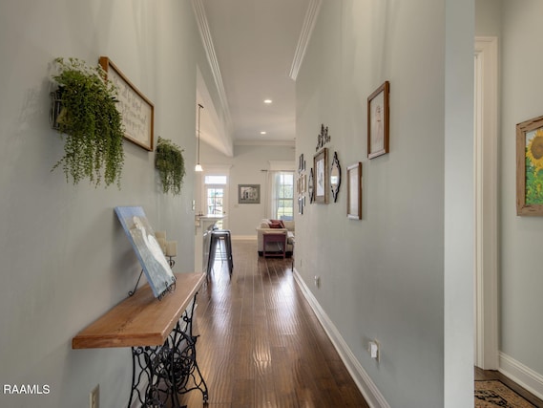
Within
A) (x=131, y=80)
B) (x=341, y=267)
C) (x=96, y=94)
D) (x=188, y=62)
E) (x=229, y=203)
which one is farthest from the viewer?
(x=229, y=203)

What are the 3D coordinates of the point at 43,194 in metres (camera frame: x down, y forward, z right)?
(-0.03, 0.93, -0.72)

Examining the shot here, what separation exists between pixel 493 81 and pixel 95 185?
2.77 m

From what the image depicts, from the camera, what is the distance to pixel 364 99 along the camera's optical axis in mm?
2058

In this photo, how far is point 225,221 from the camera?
1041 cm

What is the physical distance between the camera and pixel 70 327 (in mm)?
1075

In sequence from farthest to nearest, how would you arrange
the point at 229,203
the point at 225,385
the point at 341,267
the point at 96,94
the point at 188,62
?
1. the point at 229,203
2. the point at 188,62
3. the point at 341,267
4. the point at 225,385
5. the point at 96,94

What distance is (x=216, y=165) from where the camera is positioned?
34.5 ft

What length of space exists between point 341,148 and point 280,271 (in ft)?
11.7

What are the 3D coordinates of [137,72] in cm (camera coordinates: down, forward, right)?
(-77, 173, -78)

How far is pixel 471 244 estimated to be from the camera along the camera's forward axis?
1203 millimetres

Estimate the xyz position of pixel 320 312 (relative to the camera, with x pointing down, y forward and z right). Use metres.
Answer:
(1.18, 3.22, 0.53)

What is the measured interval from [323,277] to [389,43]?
2.27 meters

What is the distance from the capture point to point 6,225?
30.9 inches

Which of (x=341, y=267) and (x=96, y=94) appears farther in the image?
(x=341, y=267)

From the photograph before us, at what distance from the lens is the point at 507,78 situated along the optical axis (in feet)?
7.27

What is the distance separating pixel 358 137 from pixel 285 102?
4.77 metres

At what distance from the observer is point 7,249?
791mm

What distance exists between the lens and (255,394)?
1956 mm

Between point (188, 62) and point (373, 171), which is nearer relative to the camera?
point (373, 171)

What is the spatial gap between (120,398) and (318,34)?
3.77m

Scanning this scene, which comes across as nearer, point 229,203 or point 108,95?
point 108,95

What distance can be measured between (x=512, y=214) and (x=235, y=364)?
2.36 m
